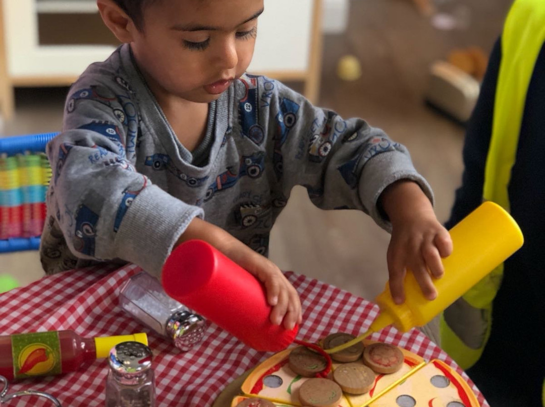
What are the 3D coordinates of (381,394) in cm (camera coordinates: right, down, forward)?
(10, 17, 66)

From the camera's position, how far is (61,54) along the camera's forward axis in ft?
7.95

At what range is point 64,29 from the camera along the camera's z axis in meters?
2.48

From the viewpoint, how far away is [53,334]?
2.25 ft

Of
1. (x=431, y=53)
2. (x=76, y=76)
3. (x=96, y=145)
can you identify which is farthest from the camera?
(x=431, y=53)

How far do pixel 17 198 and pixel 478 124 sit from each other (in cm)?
62

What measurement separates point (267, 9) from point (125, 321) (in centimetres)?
186

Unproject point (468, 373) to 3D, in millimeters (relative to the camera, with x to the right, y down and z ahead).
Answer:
(278, 242, 1070)

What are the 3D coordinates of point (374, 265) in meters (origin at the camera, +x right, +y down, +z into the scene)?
(0.25, 0.15, 1.88)

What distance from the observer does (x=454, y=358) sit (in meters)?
1.05

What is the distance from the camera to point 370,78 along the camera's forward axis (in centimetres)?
287

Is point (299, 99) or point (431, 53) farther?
point (431, 53)

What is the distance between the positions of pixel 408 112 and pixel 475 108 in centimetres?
166

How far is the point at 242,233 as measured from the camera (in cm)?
97

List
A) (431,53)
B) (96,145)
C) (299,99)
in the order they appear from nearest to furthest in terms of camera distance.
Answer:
(96,145) < (299,99) < (431,53)

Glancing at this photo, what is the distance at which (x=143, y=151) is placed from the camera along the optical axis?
2.70ft

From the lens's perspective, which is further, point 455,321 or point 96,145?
point 455,321

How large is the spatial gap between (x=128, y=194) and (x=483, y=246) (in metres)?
0.31

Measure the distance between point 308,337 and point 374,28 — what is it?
2.73 metres

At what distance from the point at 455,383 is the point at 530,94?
1.28 feet

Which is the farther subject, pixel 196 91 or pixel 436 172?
pixel 436 172

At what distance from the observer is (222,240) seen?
625mm

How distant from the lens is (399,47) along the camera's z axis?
10.3 feet
